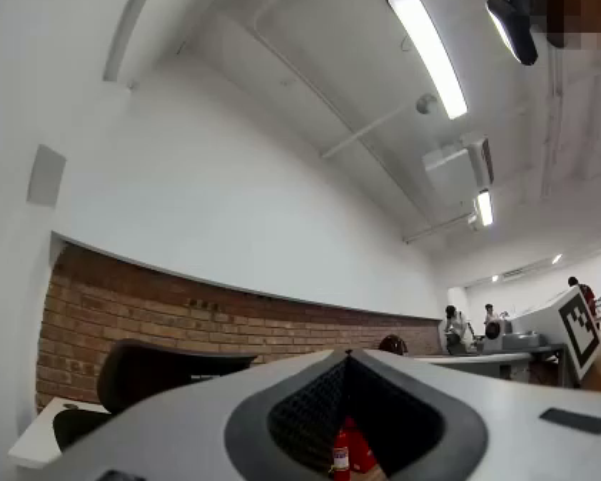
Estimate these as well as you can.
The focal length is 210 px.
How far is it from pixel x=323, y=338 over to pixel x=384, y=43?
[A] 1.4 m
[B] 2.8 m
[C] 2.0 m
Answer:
B
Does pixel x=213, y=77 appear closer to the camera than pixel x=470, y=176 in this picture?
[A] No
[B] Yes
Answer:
B
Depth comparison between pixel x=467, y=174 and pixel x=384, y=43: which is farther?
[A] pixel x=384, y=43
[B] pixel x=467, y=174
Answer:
B
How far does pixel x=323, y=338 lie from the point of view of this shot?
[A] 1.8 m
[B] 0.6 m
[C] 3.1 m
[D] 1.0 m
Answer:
A
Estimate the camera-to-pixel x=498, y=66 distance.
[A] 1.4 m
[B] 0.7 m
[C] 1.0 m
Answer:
A
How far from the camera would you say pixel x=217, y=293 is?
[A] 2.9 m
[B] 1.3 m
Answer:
B
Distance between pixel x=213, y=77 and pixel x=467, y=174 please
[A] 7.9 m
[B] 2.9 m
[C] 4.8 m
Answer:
B
